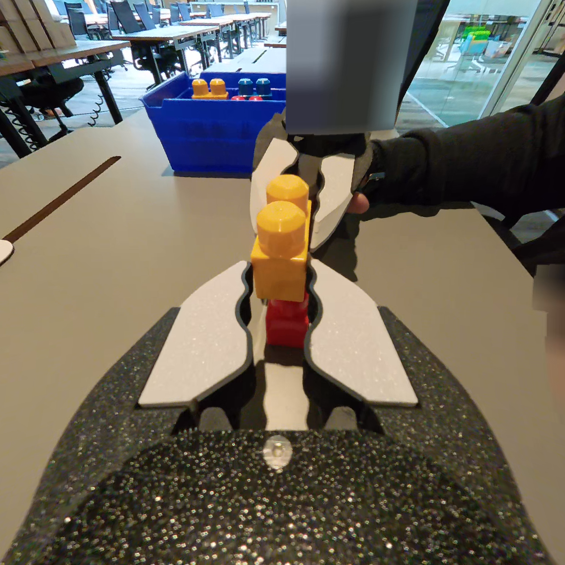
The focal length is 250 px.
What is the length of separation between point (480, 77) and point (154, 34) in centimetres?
391.1

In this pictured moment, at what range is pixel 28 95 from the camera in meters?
1.914

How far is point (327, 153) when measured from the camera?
22.3 centimetres

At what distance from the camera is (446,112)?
3.248 m

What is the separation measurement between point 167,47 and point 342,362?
16.364ft

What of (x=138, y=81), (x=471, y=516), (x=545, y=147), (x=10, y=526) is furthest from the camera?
(x=138, y=81)

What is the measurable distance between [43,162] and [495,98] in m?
3.369

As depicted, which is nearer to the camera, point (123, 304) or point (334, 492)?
point (334, 492)

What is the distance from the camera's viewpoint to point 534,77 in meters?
3.313

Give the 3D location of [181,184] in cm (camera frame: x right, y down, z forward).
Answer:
(-16.1, -15.5, 39.1)

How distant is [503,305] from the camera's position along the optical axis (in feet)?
0.769

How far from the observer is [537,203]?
1.041ft

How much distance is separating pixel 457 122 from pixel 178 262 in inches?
159.18

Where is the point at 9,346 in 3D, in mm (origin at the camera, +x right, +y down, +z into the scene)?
(-225, 53, 201)

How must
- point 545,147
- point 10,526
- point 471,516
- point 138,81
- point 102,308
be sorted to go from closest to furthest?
point 471,516, point 10,526, point 102,308, point 545,147, point 138,81

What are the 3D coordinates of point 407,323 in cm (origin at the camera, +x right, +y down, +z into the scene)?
(11.1, 3.7, 22.0)

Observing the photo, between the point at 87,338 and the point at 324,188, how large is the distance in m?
0.232

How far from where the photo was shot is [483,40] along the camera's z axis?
267.8 cm

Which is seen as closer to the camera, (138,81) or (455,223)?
(455,223)

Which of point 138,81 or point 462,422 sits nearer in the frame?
point 462,422

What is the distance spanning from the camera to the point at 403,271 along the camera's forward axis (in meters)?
0.265

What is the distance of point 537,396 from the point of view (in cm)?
17.9

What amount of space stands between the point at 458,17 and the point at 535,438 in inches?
181.71
